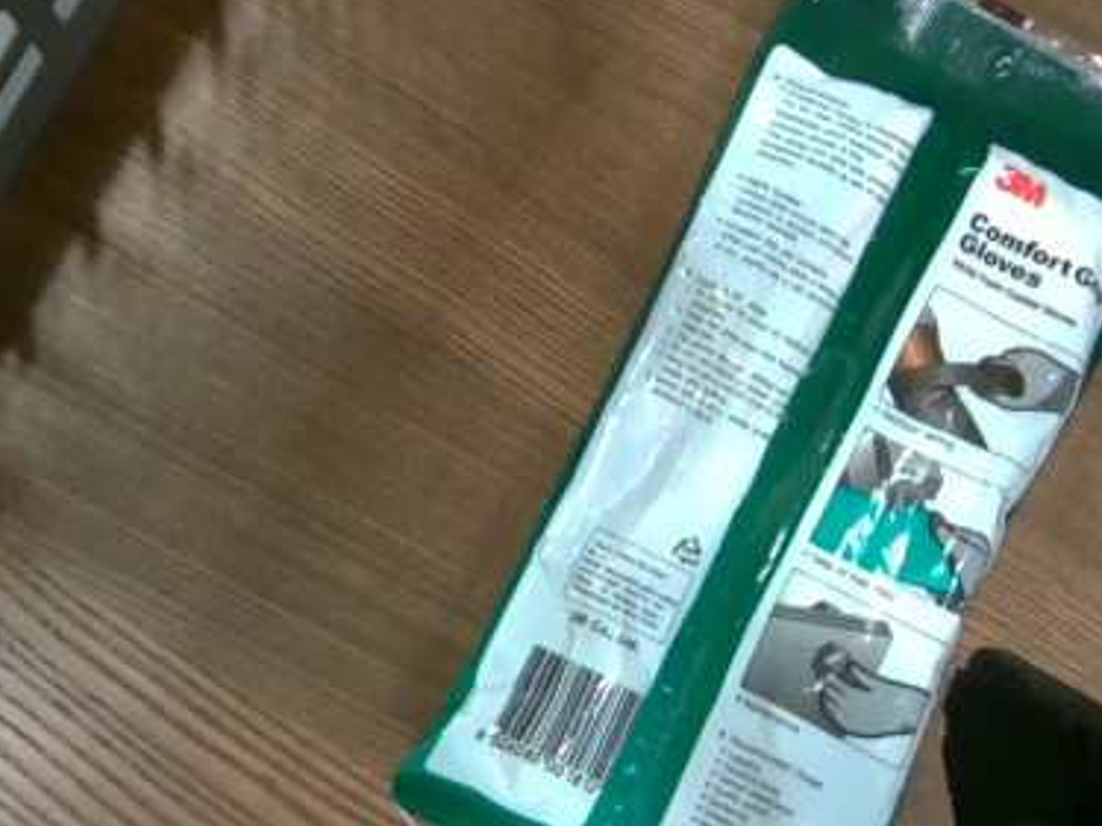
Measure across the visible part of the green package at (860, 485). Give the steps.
Physical size ~ 12.3 cm
Opposite edges: (619, 365), (994, 553)
Apparent size = sqrt((994 - 619)**2 + (553 - 365)**2) = 419 px
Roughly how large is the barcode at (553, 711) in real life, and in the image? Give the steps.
Physical size ~ 3.5 cm
Opposite edges: (513, 691), (621, 745)
Apparent size = sqrt((621 - 513)**2 + (745 - 691)**2) = 121 px
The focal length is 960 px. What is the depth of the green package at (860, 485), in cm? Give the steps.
Distance from the camera = focal length * physical size / apparent size = 960 * 12.3 / 419 = 28.2 cm
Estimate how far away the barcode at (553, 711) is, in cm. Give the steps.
Distance from the camera = focal length * physical size / apparent size = 960 * 3.5 / 121 = 27.8 cm
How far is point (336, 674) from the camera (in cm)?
28.2
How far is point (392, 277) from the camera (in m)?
0.290
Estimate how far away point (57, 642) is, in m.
0.280
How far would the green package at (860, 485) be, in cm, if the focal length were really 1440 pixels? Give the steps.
Distance from the camera = focal length * physical size / apparent size = 1440 * 12.3 / 419 = 42.3 cm
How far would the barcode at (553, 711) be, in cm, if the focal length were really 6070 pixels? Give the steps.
Distance from the camera = focal length * physical size / apparent size = 6070 * 3.5 / 121 = 175.6 cm
